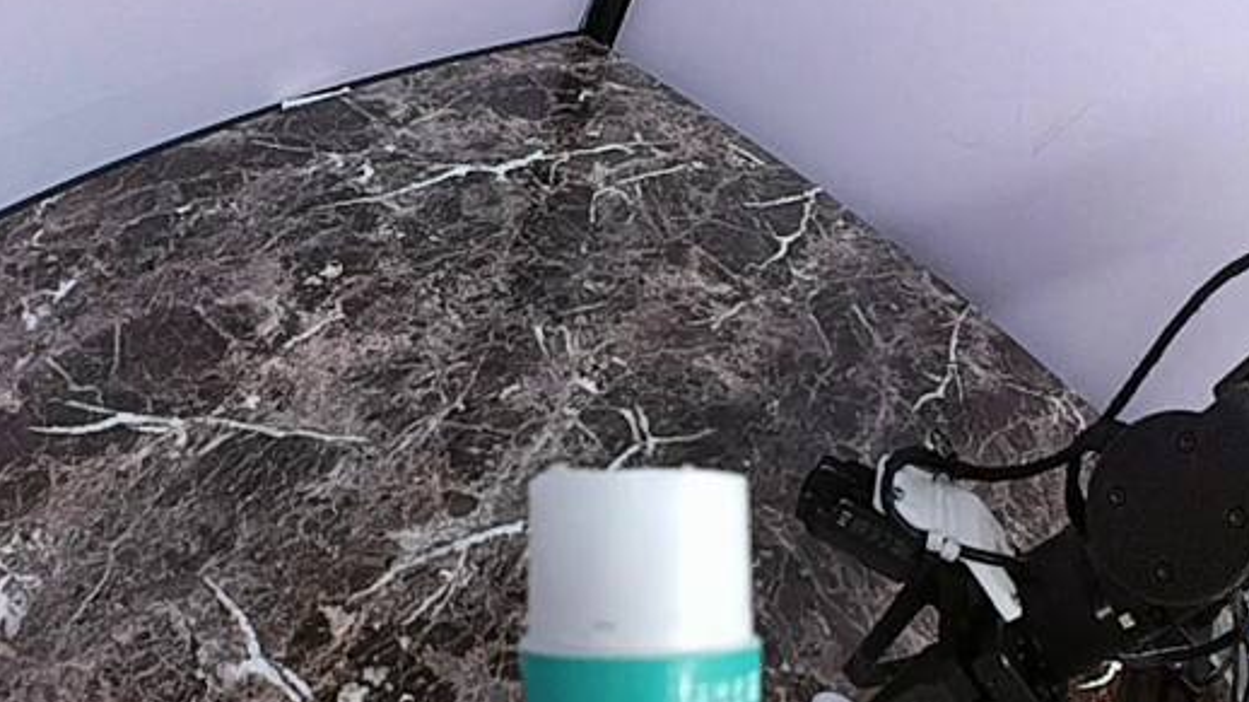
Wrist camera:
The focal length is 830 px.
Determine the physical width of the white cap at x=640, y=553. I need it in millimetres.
21 mm
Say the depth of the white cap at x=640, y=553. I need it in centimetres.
7.3 cm
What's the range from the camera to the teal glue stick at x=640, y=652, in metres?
0.071 m
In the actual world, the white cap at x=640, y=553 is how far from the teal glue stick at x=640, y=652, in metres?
0.009 m
